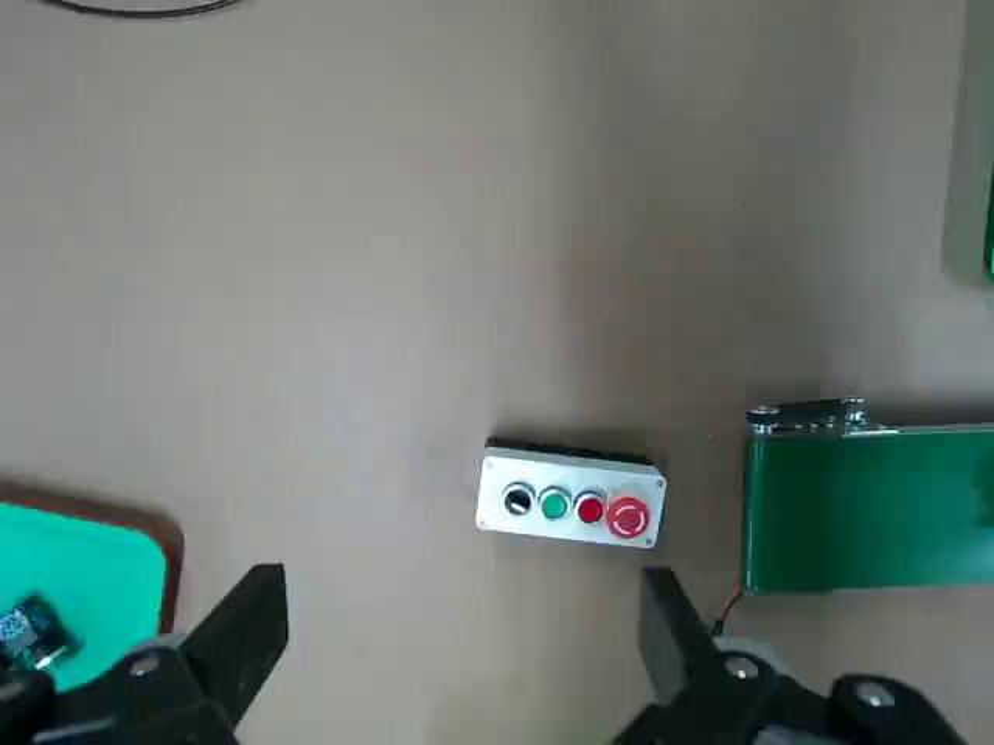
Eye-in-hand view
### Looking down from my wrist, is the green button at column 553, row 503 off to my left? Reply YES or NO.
NO.

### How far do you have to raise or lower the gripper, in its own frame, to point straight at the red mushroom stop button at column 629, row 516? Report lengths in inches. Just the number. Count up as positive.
-4.7

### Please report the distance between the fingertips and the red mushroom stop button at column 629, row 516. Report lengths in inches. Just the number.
16.1

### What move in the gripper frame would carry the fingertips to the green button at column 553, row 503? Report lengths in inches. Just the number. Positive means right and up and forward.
[2.0, -4.3, 15.0]

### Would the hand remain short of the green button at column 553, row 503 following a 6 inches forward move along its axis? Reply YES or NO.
YES.

